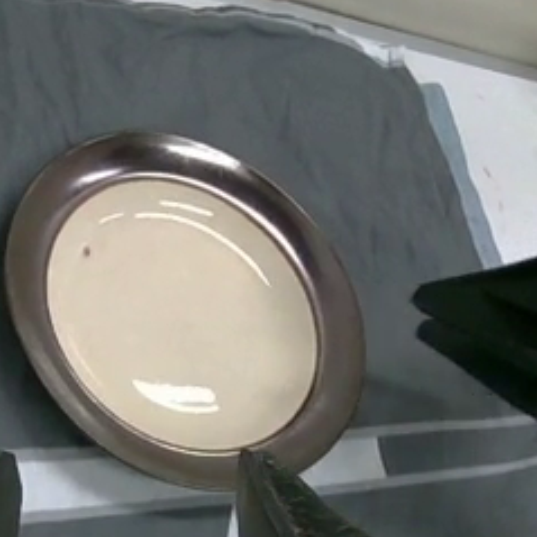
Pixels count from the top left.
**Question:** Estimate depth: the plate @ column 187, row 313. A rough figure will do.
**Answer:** Roughly 0.51 meters

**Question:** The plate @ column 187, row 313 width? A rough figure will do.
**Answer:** Roughly 0.22 meters

